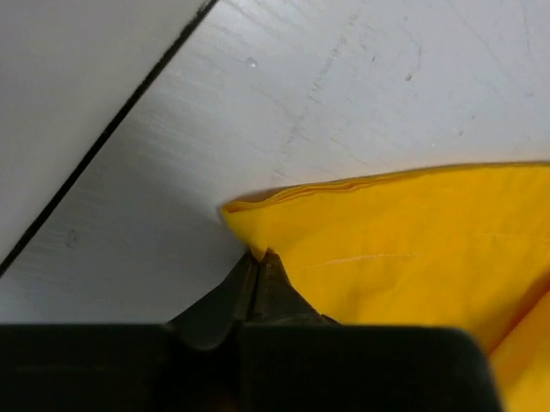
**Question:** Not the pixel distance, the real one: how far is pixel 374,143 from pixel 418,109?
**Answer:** 2.0 cm

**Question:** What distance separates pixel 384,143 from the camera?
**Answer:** 14.2 cm

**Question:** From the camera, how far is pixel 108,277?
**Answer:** 12.4 cm

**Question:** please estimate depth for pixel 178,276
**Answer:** 13.6 cm

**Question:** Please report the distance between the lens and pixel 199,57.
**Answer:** 10.0 cm

